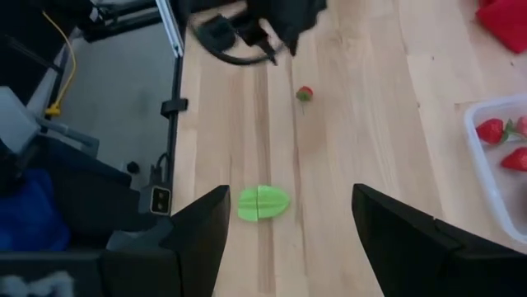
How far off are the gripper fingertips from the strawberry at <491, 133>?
The strawberry at <491, 133> sits 374 mm from the gripper's fingertips.

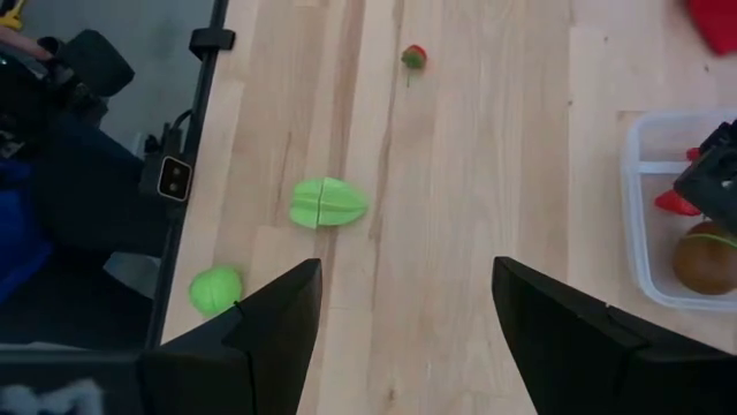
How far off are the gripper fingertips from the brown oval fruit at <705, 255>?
The brown oval fruit at <705, 255> sits 338 mm from the gripper's fingertips.

